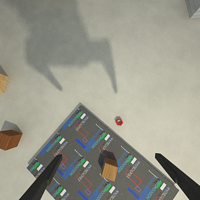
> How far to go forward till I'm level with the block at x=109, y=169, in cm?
5.5 centimeters
